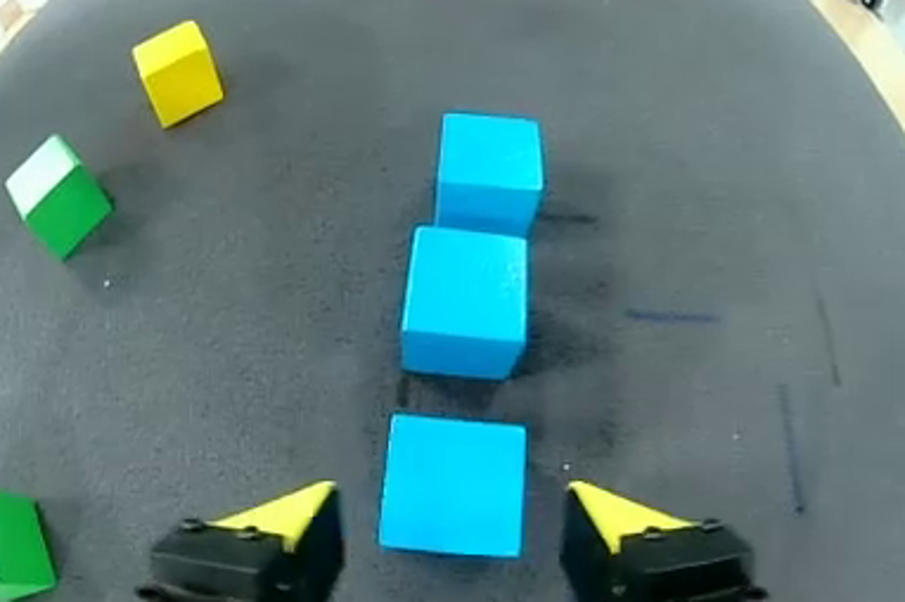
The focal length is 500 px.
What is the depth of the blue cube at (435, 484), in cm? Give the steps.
True span ≈ 2.9 cm
Endpoints: (385, 480), (522, 493)
Span in the image = sqrt((522 - 385)^2 + (493 - 480)^2) = 138 px
Distance from the camera = focal length * true span / span in the image = 500 * 2.9 / 138 = 10.5 cm
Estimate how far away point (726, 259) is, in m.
0.17
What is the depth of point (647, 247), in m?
0.17
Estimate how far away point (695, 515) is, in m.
0.13
